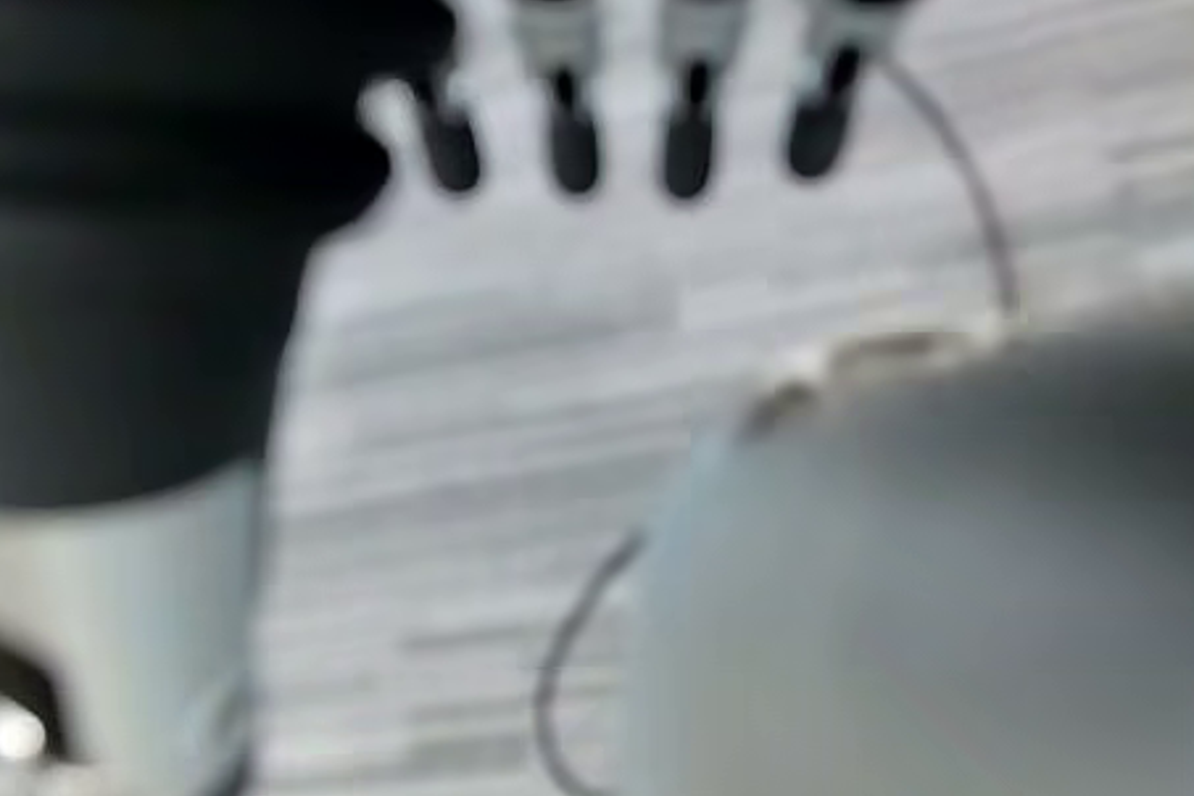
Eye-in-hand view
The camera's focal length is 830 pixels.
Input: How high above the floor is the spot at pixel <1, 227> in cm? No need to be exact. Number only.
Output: 52
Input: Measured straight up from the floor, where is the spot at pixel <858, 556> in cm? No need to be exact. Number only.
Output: 42
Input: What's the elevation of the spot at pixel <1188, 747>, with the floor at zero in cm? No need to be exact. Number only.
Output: 45
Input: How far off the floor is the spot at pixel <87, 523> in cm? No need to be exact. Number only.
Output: 50
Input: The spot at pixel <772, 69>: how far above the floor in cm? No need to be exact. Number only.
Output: 0
